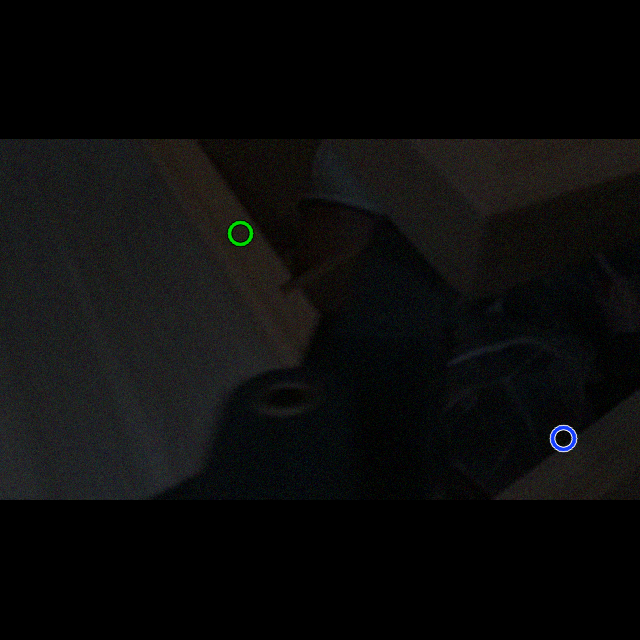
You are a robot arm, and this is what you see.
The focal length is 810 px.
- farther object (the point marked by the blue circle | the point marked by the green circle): The point marked by the green circle.
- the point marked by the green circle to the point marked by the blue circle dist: 9.0 cm.
